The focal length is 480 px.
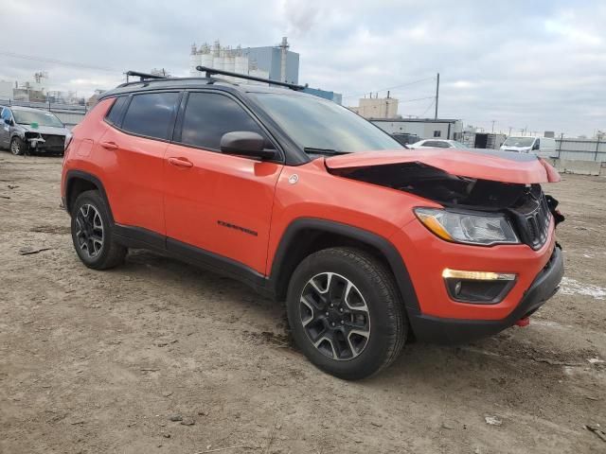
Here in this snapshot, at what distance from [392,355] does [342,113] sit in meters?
2.24

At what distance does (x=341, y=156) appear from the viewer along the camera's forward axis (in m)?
2.91

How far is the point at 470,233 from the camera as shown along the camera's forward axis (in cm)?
247

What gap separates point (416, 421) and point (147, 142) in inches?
115

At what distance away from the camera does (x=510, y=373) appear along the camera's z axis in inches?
124

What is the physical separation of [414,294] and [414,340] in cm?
57

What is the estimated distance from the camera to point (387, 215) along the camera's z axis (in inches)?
102

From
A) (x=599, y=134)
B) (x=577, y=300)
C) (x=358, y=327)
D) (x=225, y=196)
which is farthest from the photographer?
(x=599, y=134)

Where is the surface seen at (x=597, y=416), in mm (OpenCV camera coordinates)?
(1659, 1071, 2697)

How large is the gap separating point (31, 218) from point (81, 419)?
5.27 metres

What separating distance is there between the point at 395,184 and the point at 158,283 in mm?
2652

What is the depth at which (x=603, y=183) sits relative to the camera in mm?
20359

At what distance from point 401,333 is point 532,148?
27968mm

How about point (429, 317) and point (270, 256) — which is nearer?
point (429, 317)

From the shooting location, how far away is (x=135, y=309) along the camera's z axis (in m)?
3.78

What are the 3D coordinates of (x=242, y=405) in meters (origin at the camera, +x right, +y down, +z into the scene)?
(-0.33, 0.97, 2.59)

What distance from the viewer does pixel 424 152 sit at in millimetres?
2572

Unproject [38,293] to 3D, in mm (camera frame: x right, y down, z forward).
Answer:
(-2208, 557, 3986)

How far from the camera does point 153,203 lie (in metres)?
3.87

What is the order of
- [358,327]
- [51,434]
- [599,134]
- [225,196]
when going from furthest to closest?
1. [599,134]
2. [225,196]
3. [358,327]
4. [51,434]

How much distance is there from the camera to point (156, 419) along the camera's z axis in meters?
2.44

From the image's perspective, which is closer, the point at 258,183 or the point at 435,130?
the point at 258,183

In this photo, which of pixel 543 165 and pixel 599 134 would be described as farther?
pixel 599 134
